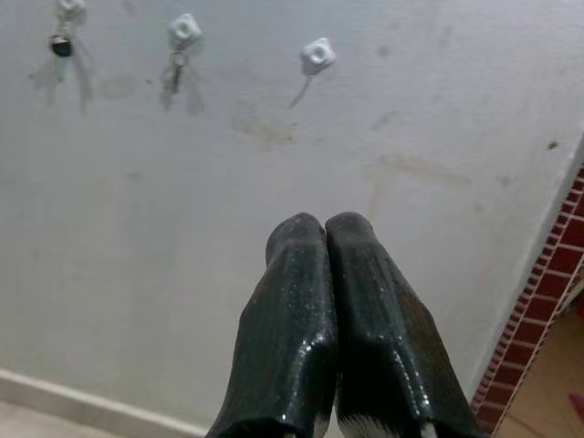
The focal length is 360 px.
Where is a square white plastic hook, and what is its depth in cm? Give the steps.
Location: (185, 31)
Edges: (172, 37), (196, 22)
Apparent size = √((196 - 172)² + (37 - 22)²) = 28 px
Real size ≈ 5.2 cm
Depth = focal length · real size / apparent size = 360 · 5.2 / 28 = 66.9 cm
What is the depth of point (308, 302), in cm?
6.0
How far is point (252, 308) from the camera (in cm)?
6.3
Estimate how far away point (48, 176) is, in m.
0.797
